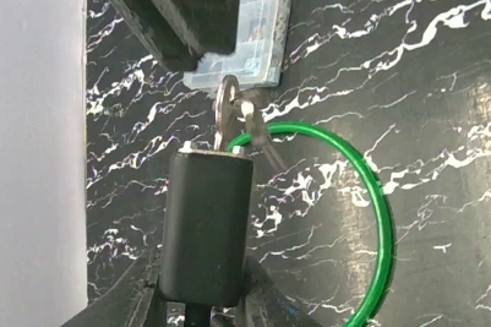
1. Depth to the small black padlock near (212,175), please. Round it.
~11 centimetres.
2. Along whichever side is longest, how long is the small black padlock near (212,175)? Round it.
~3 centimetres.
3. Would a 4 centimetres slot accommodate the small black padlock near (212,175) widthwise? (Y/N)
Y.
